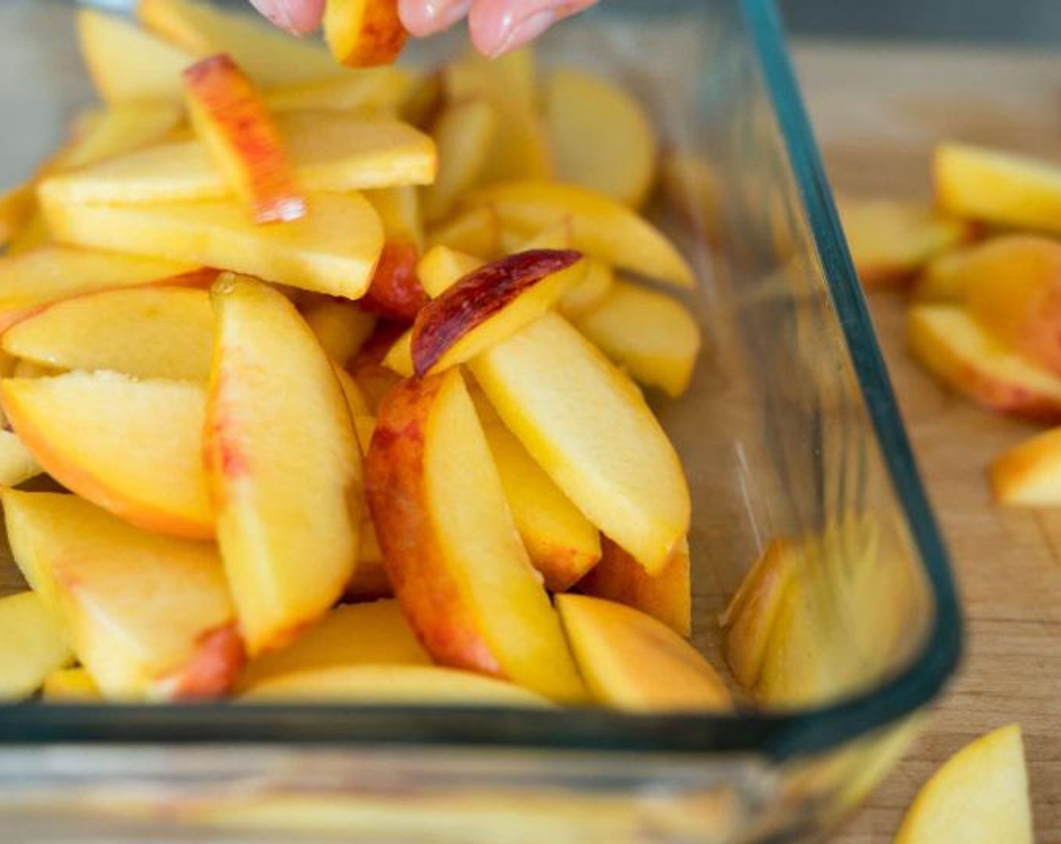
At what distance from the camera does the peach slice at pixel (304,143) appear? 37.8 centimetres
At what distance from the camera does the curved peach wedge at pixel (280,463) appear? 32.1 centimetres
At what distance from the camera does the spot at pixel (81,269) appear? 37.3 centimetres
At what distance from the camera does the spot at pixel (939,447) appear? 41.1 centimetres
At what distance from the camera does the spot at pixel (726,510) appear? 38.1 centimetres
